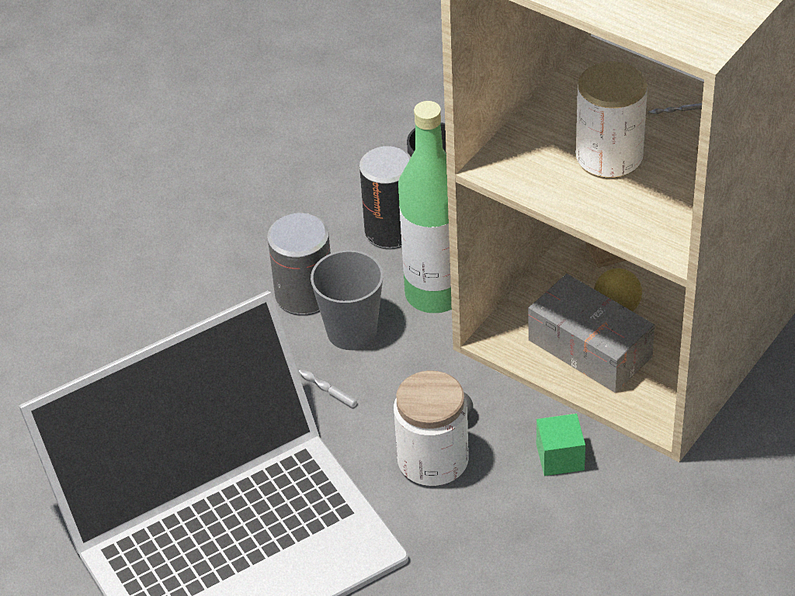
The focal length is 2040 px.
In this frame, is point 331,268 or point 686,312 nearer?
point 686,312

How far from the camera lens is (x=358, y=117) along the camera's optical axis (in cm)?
276.4

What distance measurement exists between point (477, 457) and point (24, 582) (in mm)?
531

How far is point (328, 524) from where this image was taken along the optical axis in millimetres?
2284

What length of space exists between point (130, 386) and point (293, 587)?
0.286 metres

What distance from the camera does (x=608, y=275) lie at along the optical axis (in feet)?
8.048

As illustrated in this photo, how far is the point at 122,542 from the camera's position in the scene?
227.9 cm

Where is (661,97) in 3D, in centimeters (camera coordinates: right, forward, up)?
(30.0, 232.1, 22.8)

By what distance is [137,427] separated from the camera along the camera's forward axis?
226.7 centimetres

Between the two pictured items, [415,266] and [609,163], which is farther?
[415,266]

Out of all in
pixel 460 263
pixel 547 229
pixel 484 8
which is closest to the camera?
pixel 484 8

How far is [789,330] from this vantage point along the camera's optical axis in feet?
8.101

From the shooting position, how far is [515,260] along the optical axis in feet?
8.170

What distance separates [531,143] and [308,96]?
59.5 centimetres

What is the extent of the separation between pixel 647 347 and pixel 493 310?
0.203m

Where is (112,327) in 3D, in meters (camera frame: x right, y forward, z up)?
(-0.351, 2.521, -0.036)

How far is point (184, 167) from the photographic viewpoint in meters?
2.712
